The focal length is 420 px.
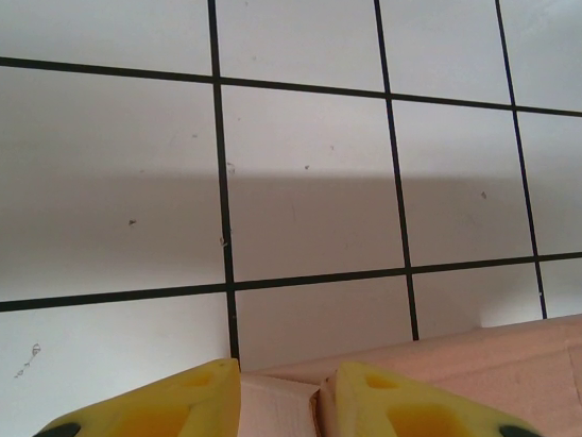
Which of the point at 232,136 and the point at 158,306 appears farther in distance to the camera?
the point at 232,136

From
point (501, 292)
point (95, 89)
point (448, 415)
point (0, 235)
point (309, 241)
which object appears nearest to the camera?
point (448, 415)

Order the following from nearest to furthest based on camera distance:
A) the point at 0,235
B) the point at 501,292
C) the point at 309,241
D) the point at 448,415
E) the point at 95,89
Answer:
1. the point at 448,415
2. the point at 0,235
3. the point at 95,89
4. the point at 309,241
5. the point at 501,292

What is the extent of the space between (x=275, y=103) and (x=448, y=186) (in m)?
0.114

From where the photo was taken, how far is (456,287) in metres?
0.241

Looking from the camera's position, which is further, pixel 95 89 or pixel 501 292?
pixel 501 292

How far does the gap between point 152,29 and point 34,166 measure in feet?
0.274

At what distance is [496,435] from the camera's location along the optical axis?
6.1cm

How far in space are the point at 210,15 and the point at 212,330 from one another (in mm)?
153

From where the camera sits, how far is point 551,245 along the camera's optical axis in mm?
276

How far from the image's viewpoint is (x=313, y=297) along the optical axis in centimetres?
20.7

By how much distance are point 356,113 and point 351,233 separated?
0.220ft

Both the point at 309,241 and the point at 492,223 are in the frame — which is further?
the point at 492,223

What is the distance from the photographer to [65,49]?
0.594 ft

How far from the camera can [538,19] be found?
0.306m

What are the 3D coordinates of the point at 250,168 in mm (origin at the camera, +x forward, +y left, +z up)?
(205, 20, 24)

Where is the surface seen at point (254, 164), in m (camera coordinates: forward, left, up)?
(0.206, 0.018, 0.026)

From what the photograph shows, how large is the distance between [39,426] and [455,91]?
27.6cm

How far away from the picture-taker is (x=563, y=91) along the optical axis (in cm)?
30.4

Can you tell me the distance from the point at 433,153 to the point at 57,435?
0.235m

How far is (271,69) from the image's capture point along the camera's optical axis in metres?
0.218

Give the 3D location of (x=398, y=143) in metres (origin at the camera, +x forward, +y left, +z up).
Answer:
(0.241, -0.061, 0.043)

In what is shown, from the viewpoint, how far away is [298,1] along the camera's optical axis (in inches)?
9.08
